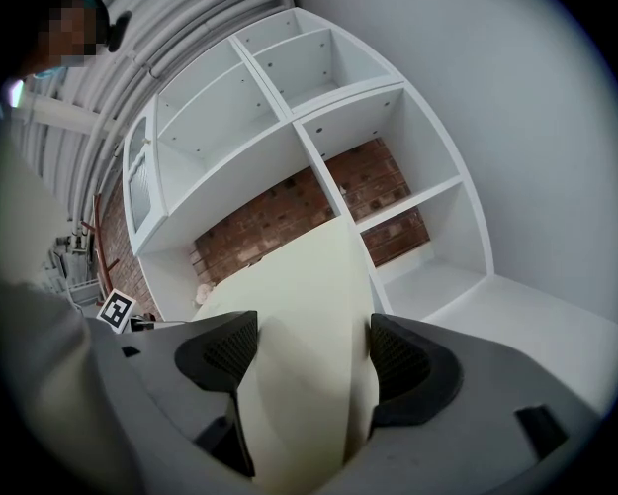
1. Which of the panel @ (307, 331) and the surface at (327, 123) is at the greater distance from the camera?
the surface at (327, 123)
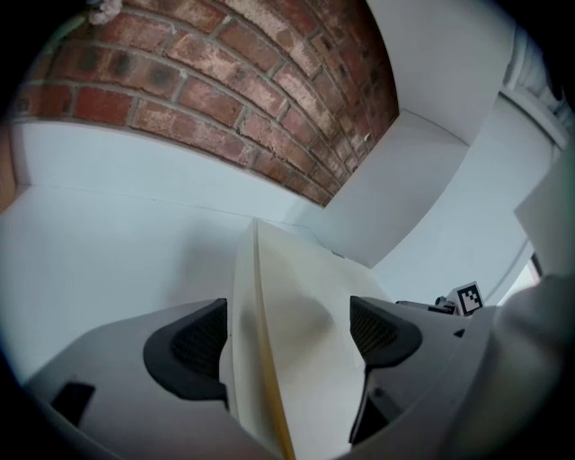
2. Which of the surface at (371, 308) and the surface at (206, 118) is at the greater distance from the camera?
the surface at (206, 118)
